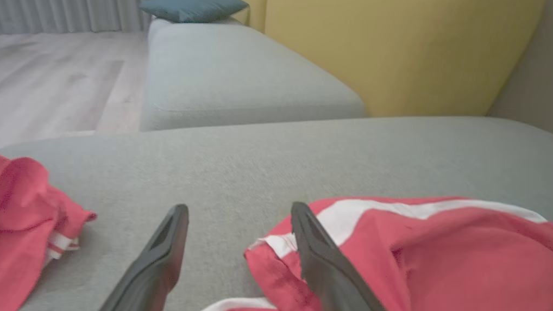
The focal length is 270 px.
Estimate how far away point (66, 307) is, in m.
0.18
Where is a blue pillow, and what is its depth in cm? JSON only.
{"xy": [195, 6], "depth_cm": 140.8}
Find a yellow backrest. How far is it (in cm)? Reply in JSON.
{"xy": [420, 41], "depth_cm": 56.0}
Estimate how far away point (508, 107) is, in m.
0.65
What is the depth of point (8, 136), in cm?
108.4
